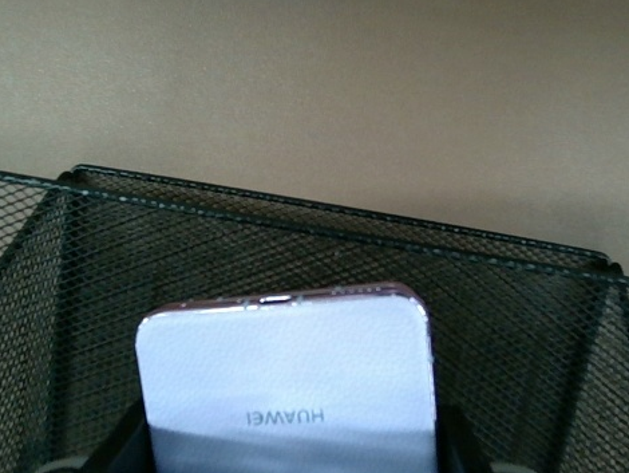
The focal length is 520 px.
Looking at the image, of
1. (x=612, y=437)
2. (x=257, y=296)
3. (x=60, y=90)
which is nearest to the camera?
(x=257, y=296)

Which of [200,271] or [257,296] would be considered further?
[200,271]

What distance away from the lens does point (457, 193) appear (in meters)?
0.23

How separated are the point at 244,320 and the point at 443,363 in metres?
0.14

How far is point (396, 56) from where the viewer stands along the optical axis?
8.79 inches

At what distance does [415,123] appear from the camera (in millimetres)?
227

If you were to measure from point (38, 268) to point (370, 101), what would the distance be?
16.0 cm

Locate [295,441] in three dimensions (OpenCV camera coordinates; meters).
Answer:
(-0.005, 0.053, 0.135)

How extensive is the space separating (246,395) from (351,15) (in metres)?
0.17

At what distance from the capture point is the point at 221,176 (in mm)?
235

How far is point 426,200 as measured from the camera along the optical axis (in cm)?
23.1

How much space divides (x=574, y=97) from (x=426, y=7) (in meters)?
0.08

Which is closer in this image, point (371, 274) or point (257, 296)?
point (257, 296)

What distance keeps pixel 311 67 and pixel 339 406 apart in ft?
0.49

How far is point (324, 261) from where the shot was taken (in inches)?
9.21

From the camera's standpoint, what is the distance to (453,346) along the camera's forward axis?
9.31 inches

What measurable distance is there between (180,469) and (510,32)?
209mm

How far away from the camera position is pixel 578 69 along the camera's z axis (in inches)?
8.64

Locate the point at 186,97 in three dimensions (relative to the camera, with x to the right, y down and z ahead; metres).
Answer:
(-0.056, -0.062, 0.230)

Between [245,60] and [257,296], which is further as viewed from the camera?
[245,60]

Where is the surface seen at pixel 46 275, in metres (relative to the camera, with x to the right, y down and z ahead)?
(-0.117, 0.017, 0.230)

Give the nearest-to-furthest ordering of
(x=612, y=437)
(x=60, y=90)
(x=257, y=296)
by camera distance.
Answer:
(x=257, y=296) → (x=612, y=437) → (x=60, y=90)

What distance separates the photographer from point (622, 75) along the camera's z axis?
21.9 centimetres
